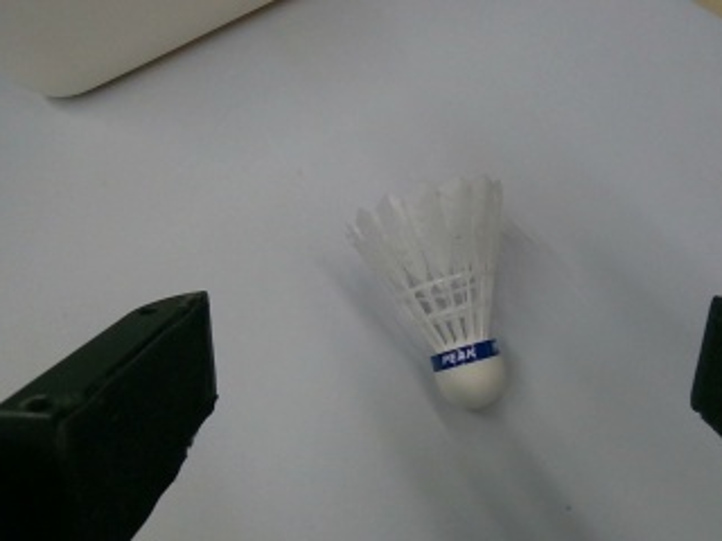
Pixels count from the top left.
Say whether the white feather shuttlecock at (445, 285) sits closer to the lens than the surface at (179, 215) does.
yes
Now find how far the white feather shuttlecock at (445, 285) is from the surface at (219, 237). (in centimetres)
11.9
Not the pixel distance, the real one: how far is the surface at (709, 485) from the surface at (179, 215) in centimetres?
24.9
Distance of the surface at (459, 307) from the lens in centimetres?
17.2
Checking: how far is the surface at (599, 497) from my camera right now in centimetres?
16.1
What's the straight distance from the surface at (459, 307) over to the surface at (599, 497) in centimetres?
8.1
